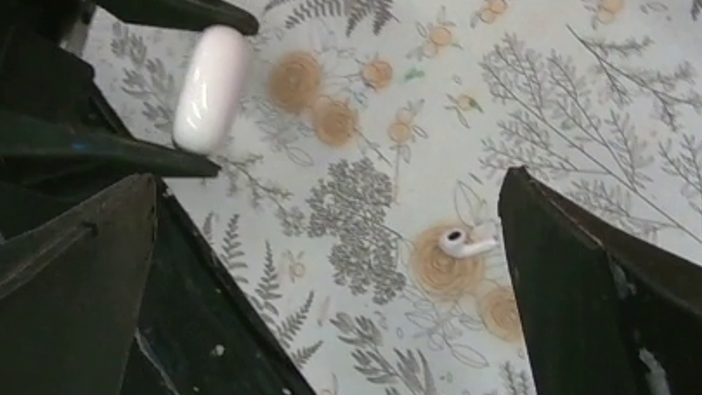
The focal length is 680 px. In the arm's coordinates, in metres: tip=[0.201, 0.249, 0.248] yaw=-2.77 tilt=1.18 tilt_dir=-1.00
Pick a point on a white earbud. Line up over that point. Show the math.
White earbud: at (214, 87)
Spot straight below the gripper: (531, 240)
Gap right in the picture ≈ -0.082 m
Gap up in the picture ≈ 0.050 m
Picture right, in the arm's axes = (cos(yaw), sin(yaw)) = (cos(-2.77), sin(-2.77)) = (-0.932, -0.363)
Picture up, in the arm's axes = (-sin(yaw), cos(yaw)) = (0.363, -0.932)
Move = gap right × picture right + gap up × picture up = -0.082 × (-0.932, -0.363) + 0.050 × (0.363, -0.932) = (0.095, -0.017) m
Goal = tip + move = (0.201, 0.249) + (0.095, -0.017) = (0.296, 0.232) m
Distance to move = √(0.095² + (-0.017)²) = 0.097 m
Lined up before the move (within 0.02 m)? 0.097 ≥ 0.02, so no
